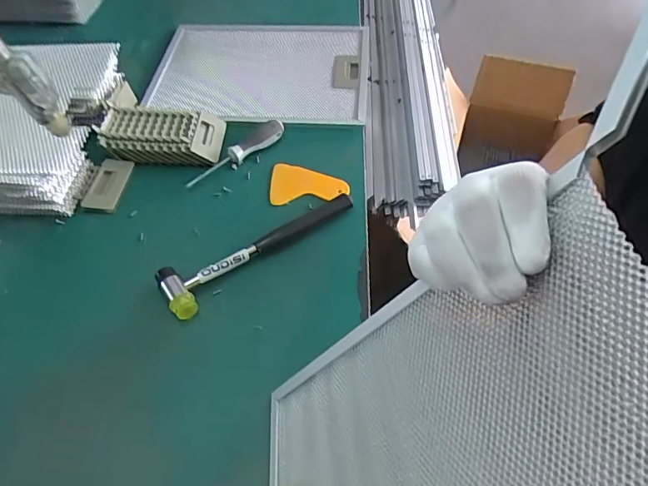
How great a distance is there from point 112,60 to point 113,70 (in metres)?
0.01

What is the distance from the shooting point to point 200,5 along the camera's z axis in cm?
109.5

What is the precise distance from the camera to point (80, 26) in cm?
84.1

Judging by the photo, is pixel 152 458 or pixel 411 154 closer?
pixel 152 458

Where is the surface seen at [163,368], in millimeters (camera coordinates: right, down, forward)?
(-163, 128, 479)

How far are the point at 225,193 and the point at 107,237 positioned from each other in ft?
0.49

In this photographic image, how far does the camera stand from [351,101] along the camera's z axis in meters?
0.83

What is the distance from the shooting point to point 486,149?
1333 millimetres

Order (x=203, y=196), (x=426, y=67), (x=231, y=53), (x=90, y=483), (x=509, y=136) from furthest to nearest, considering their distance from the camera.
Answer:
(x=509, y=136) → (x=426, y=67) → (x=231, y=53) → (x=203, y=196) → (x=90, y=483)

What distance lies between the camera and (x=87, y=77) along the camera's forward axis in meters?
0.62

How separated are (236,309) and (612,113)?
40.0cm

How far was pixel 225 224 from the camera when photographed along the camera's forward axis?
57.4cm

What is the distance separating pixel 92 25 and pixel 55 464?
832 millimetres

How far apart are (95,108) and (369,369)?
20.92 inches

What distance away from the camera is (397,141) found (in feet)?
4.06

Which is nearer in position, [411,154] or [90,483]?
[90,483]

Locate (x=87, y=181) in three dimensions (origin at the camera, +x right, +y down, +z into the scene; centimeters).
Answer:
(-30.7, -7.9, 61.0)

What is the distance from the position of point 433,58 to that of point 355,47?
0.34 meters

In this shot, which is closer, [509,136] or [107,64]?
[107,64]

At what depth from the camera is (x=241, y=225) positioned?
0.57 meters

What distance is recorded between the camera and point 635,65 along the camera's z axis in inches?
8.90

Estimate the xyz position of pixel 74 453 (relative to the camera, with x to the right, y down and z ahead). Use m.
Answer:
(-0.222, 0.188, 0.419)

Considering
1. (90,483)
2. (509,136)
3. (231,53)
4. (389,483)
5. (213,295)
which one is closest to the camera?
(389,483)
